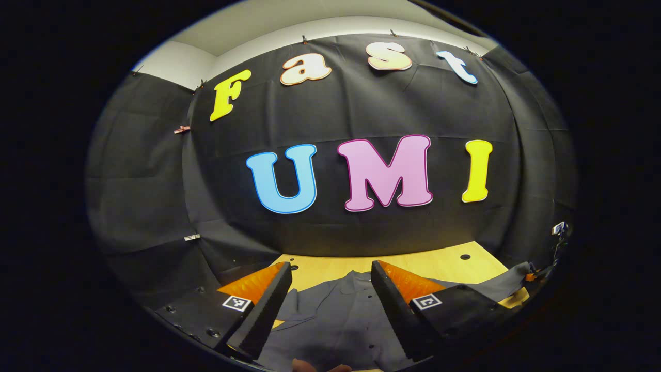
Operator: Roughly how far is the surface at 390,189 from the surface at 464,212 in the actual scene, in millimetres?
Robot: Looks like 396 mm.
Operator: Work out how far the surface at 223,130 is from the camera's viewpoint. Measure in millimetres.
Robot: Around 678 mm.
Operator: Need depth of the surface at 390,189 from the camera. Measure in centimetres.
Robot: 60.7 cm, roughly.
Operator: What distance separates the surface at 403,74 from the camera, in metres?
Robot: The camera is 0.472 m from the surface at 403,74.
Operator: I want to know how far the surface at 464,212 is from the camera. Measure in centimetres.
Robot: Roughly 56.1 cm.
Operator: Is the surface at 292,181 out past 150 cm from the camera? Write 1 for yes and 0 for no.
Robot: 0
